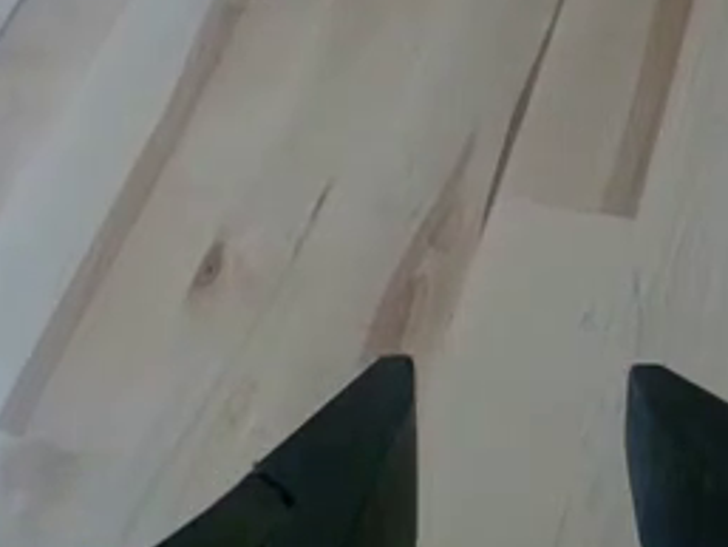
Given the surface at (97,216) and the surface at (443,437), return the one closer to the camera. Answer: surface at (443,437)
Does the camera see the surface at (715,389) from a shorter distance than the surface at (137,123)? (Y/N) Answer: Y
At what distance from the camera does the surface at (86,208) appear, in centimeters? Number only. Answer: 32.8
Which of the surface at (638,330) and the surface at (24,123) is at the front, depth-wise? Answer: surface at (638,330)
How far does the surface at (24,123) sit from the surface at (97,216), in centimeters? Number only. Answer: 6.2
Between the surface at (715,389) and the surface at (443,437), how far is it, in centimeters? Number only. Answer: 7.3
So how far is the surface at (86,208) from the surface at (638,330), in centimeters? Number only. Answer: 19.3
